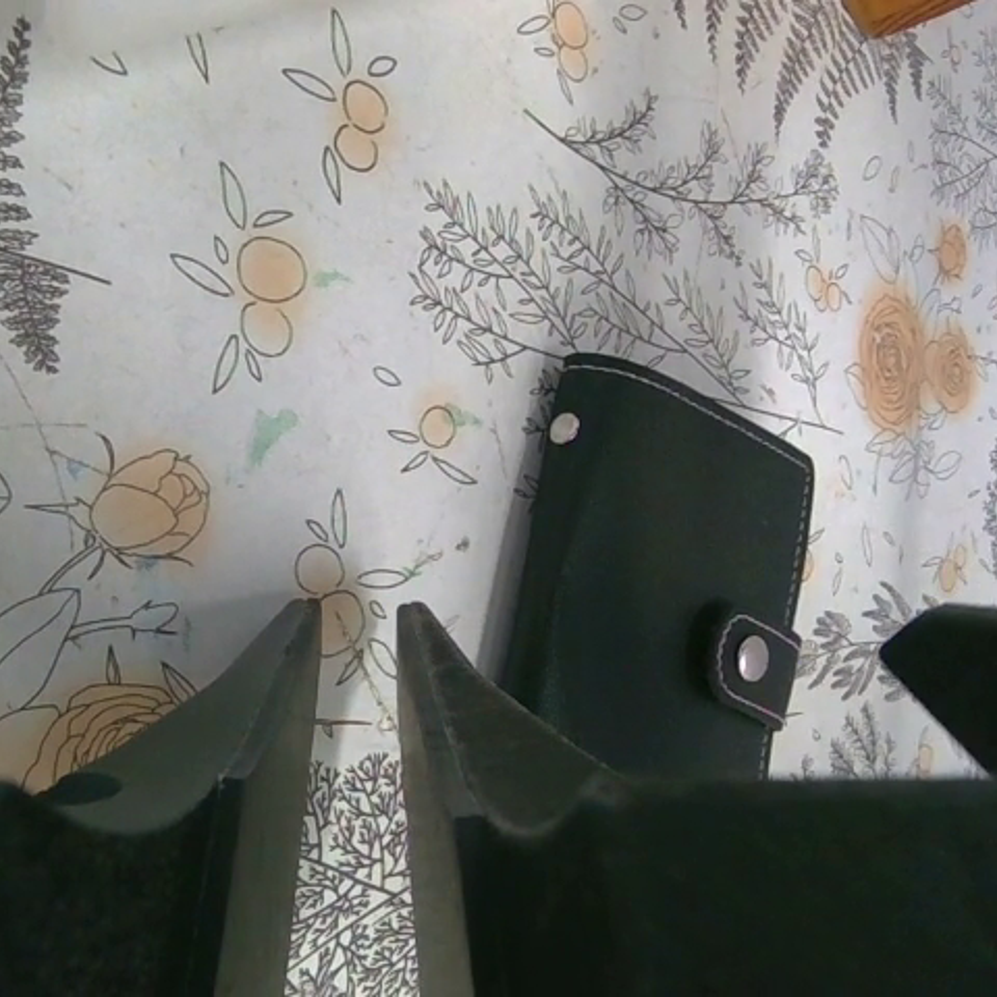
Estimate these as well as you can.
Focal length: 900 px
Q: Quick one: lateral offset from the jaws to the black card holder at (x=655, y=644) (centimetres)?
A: right: 6 centimetres
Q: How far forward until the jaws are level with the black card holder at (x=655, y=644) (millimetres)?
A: ~13 millimetres
